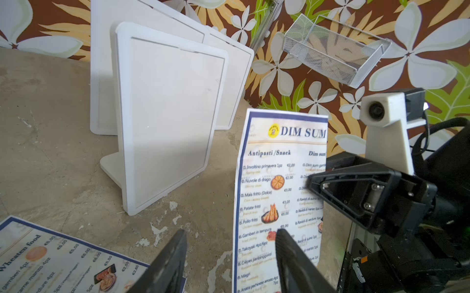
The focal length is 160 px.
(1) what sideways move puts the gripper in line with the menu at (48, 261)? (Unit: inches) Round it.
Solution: left: 7
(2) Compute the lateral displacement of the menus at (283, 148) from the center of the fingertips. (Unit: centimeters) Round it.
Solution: right: 5
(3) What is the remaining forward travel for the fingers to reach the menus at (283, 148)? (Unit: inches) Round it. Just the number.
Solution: 3
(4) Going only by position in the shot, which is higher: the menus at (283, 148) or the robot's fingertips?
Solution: the menus at (283, 148)
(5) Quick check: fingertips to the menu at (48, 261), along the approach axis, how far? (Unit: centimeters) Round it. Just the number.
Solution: 4
